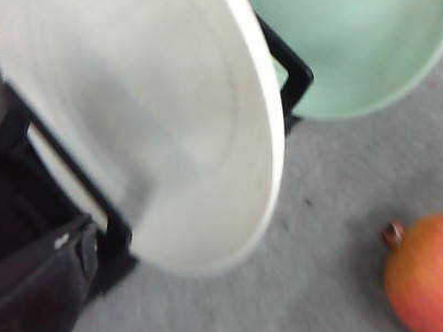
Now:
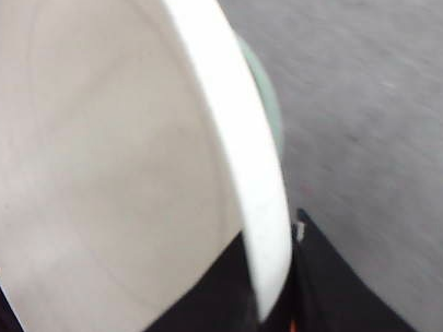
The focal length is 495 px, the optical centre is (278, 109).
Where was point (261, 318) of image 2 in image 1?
on the gripper
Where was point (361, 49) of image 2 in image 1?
out of view
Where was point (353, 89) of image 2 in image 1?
out of view
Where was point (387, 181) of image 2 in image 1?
out of view
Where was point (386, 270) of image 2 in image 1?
out of view
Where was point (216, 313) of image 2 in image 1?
on the gripper
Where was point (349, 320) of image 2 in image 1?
on the gripper
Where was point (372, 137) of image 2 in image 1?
out of view
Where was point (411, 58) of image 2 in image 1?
out of view
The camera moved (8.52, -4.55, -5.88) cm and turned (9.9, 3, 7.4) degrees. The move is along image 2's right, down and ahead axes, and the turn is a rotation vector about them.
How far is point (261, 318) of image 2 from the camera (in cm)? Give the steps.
In image 1: it moves with the camera, so can't triangulate
Depth by eye ≈ 9.4 cm
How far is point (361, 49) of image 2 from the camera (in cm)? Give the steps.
In image 1: out of view, so can't triangulate
Depth by eye ≈ 64.6 cm
